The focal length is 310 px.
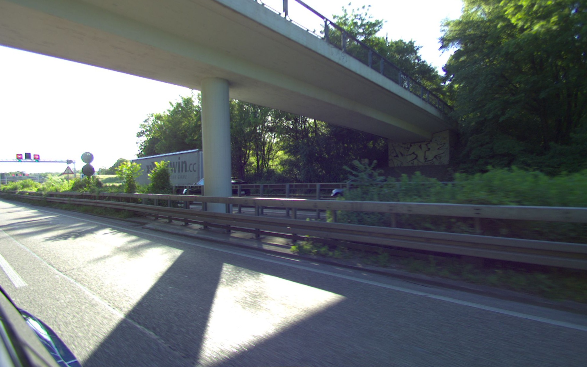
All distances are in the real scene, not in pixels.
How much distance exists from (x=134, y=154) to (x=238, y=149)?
133ft

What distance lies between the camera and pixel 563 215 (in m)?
3.90

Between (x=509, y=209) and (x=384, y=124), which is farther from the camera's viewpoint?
(x=384, y=124)

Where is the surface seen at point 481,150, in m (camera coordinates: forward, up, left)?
(20.15, 2.04, -12.74)

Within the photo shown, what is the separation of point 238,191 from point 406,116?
13758mm

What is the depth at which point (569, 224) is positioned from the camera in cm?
449

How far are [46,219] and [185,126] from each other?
97.2ft

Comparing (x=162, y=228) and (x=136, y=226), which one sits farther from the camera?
(x=136, y=226)

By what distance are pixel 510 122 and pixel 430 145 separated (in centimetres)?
591

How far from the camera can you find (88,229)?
11162 mm

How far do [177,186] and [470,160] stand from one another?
64.5 ft

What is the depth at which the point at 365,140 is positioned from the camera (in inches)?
1221

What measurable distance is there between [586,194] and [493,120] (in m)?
20.7

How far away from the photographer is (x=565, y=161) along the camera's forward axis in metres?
16.9

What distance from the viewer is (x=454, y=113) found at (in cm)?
2153

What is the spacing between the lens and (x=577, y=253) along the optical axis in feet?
12.3

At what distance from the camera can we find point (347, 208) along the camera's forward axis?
19.6 ft

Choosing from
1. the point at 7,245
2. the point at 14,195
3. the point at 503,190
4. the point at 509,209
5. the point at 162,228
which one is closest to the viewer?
the point at 509,209

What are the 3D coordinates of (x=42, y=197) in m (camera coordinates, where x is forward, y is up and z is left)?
(28.04, -1.36, 22.70)

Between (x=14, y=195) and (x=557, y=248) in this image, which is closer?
(x=557, y=248)

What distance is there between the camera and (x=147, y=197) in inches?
500

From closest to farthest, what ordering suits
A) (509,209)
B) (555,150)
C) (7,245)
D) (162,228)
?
1. (509,209)
2. (7,245)
3. (162,228)
4. (555,150)

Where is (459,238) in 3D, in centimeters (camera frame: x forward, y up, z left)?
(449, -79, -251)
